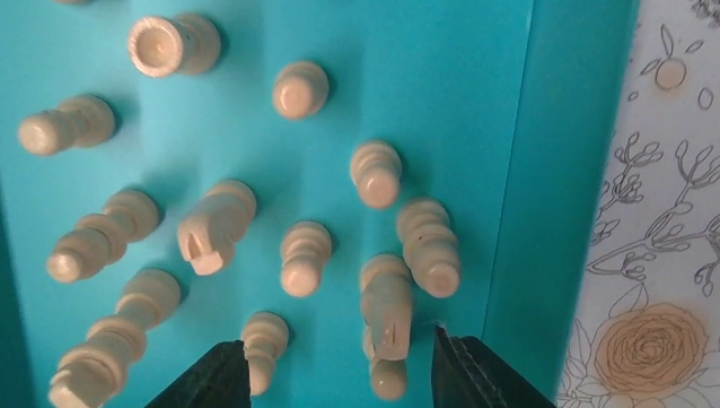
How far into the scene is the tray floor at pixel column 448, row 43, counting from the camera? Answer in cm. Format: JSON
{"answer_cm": 13.7}
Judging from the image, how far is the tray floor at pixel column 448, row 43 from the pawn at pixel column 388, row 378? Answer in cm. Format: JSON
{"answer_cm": 9.8}
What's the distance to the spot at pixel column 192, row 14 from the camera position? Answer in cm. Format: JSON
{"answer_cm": 13.0}
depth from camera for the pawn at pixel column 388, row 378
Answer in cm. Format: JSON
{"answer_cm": 14.3}
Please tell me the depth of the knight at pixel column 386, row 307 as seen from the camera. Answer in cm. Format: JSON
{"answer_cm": 13.3}
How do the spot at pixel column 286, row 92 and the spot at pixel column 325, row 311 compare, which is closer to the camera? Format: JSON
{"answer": "spot at pixel column 286, row 92"}
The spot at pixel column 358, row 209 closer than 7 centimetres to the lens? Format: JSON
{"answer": false}
